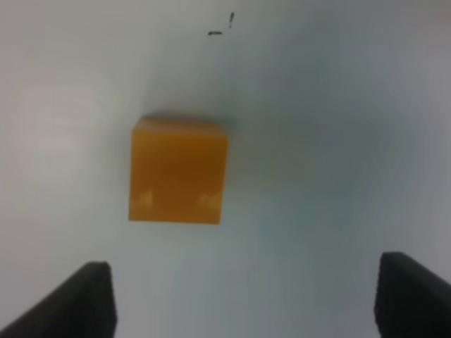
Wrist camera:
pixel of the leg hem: Not in this picture.
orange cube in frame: True.
